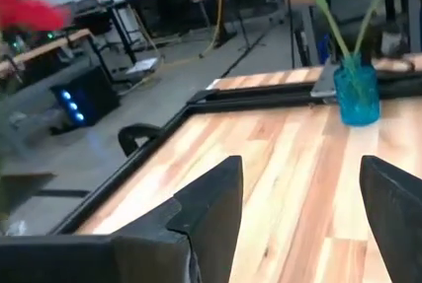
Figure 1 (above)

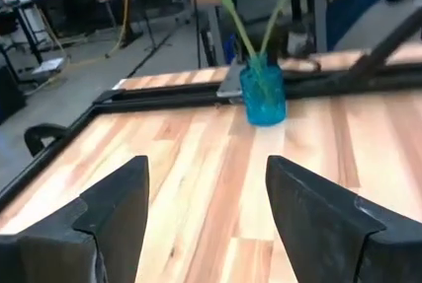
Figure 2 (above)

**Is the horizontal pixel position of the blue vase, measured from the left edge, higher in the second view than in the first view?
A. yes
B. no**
B. no

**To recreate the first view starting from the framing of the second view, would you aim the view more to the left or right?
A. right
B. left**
B. left

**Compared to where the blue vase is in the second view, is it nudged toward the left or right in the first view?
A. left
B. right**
B. right

